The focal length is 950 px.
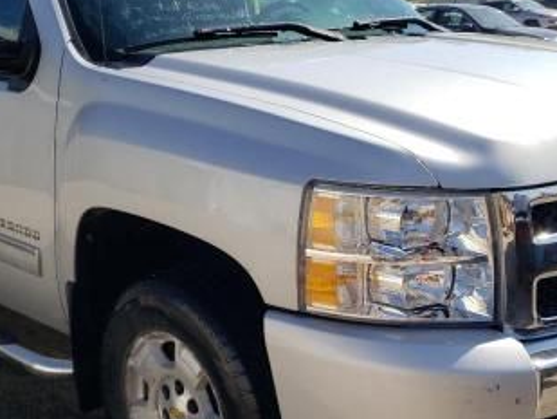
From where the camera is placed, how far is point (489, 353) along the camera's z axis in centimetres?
211

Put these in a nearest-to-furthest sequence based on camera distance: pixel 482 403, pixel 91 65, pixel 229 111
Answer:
pixel 482 403 < pixel 229 111 < pixel 91 65

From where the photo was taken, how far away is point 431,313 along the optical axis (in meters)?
2.18

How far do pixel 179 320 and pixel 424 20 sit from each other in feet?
6.64

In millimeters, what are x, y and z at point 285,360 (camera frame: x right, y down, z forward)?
(17, 362, 2274)

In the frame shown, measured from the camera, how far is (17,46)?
326cm

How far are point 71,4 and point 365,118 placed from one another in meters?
1.31

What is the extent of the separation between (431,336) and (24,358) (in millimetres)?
1661

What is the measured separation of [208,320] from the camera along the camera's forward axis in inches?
99.4

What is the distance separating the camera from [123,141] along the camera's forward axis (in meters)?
2.76

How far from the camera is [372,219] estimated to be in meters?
2.19

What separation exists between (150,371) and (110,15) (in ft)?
3.91

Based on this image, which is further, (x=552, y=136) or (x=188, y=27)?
(x=188, y=27)

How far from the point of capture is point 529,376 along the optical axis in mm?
2114

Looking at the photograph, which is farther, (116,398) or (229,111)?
(116,398)

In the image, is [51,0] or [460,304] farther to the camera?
[51,0]

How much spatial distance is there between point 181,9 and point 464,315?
167 centimetres

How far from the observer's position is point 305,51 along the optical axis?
3126 millimetres

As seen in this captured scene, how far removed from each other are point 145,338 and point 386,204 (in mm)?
993

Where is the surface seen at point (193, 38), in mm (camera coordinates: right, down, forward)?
(-284, -568, 3214)

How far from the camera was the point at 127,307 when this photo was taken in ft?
9.26

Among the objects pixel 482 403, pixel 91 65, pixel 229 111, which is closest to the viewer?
pixel 482 403

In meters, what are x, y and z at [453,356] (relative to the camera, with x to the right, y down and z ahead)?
(0.39, 0.33, 2.11)
